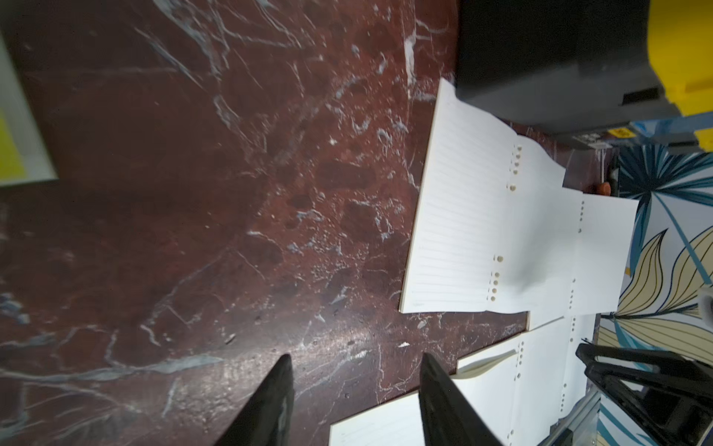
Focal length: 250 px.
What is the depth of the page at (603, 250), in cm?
45.3
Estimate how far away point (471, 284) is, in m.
0.29
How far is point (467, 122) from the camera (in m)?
0.26
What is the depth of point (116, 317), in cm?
12.8
